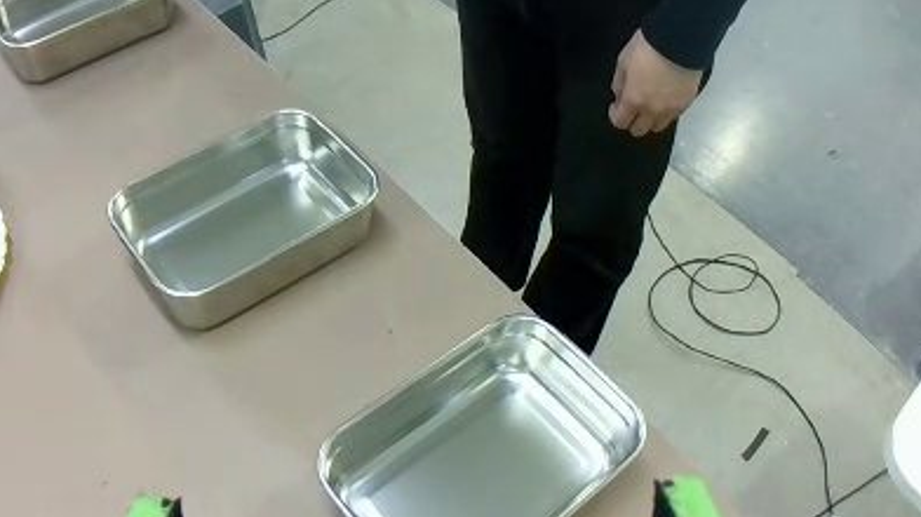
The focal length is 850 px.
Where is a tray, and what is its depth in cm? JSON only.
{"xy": [266, 205], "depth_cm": 68.3}
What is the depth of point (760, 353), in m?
1.62
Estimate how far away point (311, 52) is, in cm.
227.3
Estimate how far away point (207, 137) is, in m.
0.73
